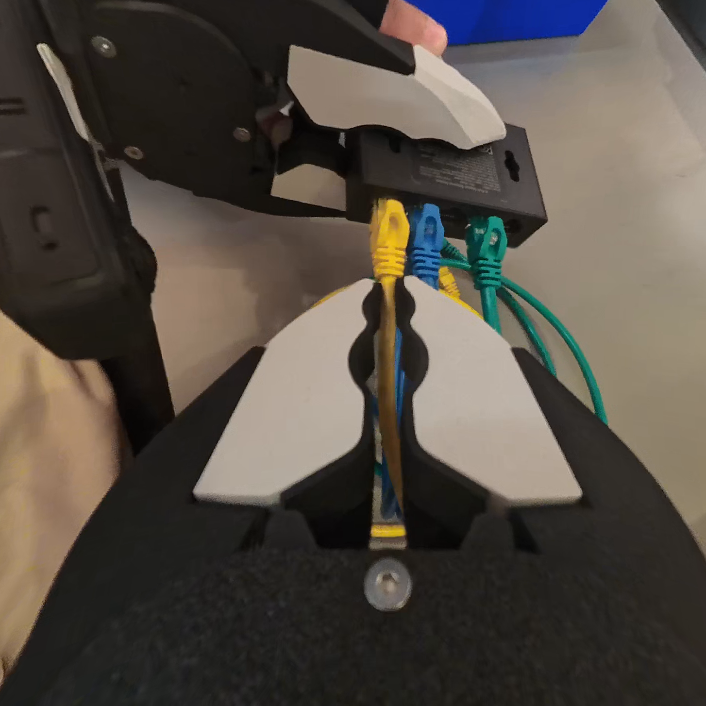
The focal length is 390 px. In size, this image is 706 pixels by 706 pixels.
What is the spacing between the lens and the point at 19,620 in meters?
0.25

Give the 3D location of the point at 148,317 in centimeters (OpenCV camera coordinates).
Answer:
(-5.5, -1.1, 11.3)

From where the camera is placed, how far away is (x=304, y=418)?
0.08m

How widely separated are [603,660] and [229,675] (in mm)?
41

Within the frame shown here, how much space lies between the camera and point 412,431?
7.5cm

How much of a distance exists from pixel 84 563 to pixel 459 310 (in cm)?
8.9

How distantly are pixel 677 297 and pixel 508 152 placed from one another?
0.25 meters

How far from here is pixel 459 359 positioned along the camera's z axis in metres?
0.09

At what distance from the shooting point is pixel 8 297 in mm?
88

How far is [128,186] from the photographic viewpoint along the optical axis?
0.28 meters

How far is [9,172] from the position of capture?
0.306 feet

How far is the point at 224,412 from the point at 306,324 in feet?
0.10

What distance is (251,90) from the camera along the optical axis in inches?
4.81

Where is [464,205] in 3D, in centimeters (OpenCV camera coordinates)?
(4.5, -5.9, 14.3)

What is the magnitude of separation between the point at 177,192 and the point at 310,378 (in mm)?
259

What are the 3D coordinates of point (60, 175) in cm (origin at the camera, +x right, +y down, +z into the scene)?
(-6.8, -4.3, 9.6)

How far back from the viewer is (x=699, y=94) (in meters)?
0.34

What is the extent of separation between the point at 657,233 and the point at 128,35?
386 mm
